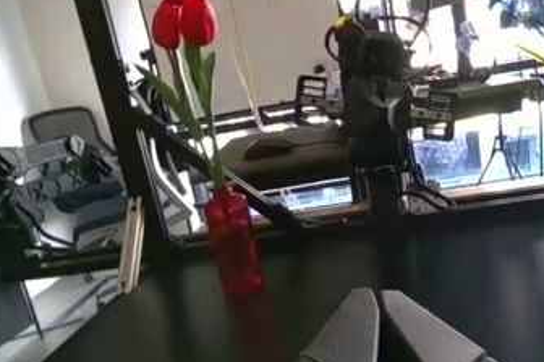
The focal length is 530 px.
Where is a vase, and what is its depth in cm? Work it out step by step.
Location: (230, 227)
Endpoints: (221, 188), (244, 294)
Apparent size = sqrt((244 - 221)^2 + (294 - 188)^2) = 108 px
Physical size: about 13.0 cm
Depth = focal length * physical size / apparent size = 530 * 13.0 / 108 = 63.8 cm
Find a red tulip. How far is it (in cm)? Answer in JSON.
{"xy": [198, 12], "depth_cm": 50.1}
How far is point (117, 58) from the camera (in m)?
0.722
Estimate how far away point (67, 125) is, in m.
3.472
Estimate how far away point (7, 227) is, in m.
0.819
